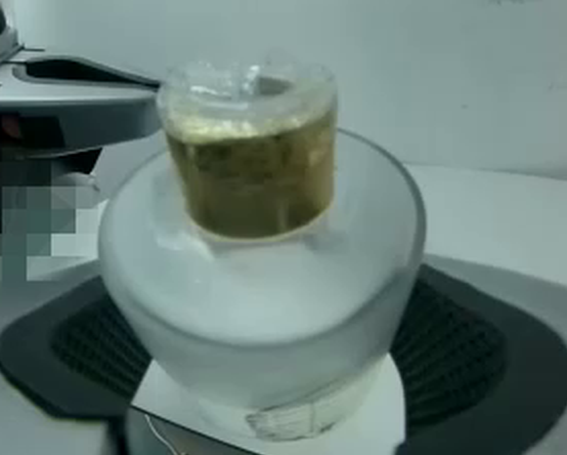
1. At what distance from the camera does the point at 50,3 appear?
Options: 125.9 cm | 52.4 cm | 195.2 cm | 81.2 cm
125.9 cm
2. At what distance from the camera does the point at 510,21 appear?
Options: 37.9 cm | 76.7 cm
37.9 cm
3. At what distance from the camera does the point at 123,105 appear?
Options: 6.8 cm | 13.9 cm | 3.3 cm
13.9 cm
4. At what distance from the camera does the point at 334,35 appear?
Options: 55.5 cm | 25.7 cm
55.5 cm
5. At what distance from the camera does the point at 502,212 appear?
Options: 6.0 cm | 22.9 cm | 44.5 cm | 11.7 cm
44.5 cm
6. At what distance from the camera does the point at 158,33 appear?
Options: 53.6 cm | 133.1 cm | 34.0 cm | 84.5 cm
84.5 cm
